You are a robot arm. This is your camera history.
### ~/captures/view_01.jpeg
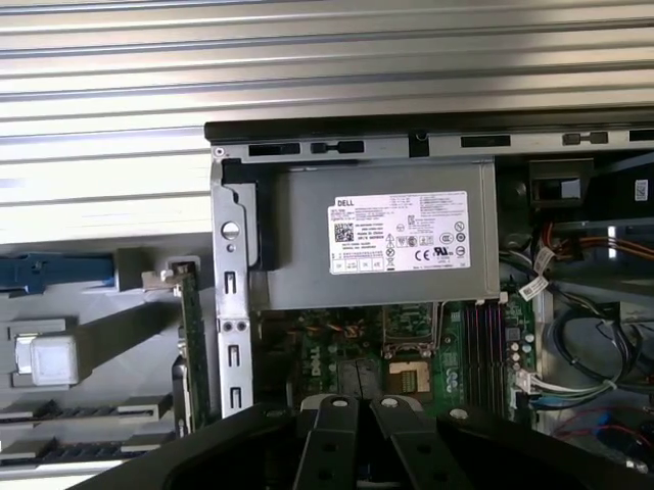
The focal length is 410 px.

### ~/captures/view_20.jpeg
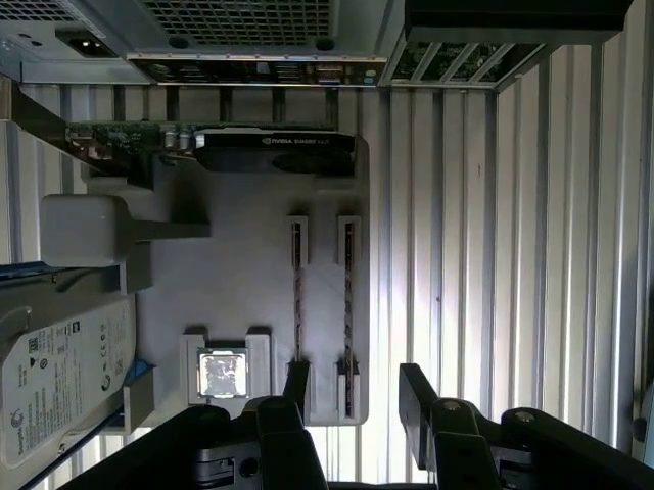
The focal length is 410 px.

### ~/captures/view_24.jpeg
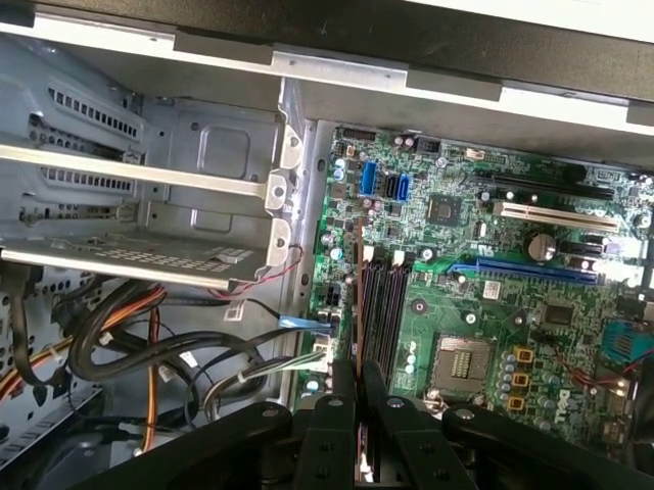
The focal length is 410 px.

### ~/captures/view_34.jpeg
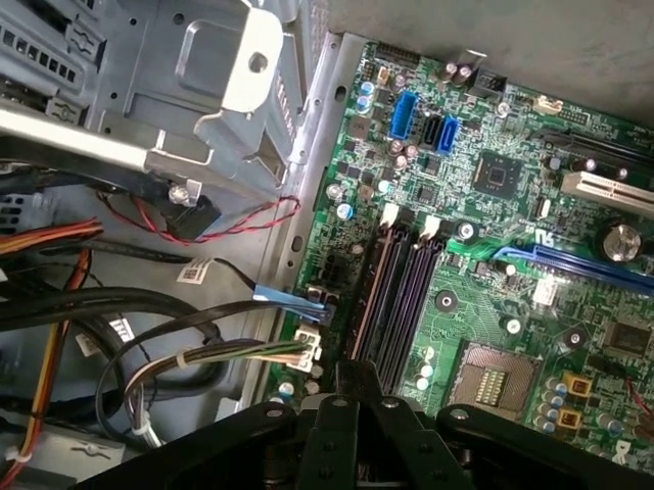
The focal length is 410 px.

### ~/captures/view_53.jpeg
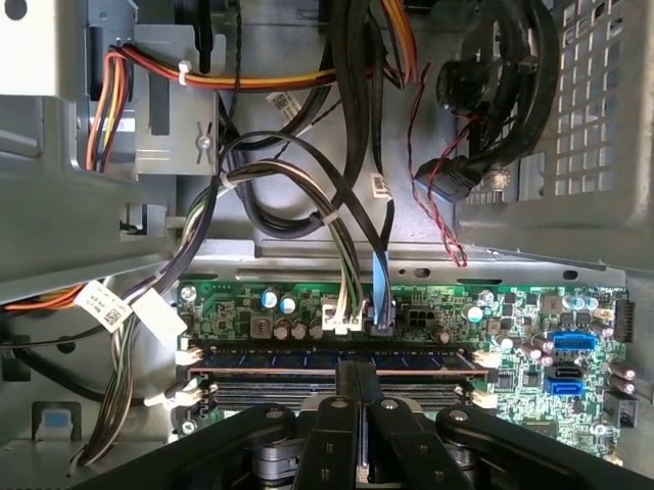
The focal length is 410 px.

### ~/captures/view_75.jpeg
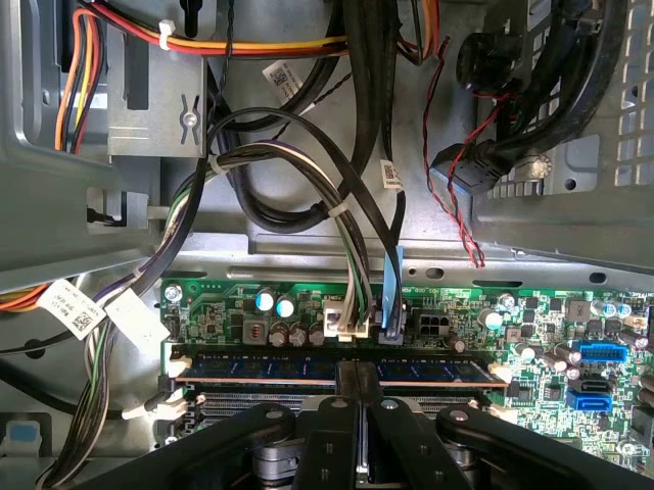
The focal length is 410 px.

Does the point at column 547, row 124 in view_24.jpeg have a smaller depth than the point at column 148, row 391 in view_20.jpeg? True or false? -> True.
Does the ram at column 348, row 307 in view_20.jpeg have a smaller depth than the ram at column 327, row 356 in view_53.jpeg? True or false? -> False.
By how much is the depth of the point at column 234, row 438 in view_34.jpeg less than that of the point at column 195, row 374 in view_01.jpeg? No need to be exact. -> 22 cm.
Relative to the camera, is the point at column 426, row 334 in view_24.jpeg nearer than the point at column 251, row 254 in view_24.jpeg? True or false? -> False.
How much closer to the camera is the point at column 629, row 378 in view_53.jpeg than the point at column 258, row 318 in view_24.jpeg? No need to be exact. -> 9 cm.
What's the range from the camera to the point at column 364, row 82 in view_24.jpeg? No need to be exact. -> 13 cm.
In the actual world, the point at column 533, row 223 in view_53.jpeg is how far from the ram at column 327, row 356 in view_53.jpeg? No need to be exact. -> 11 cm.
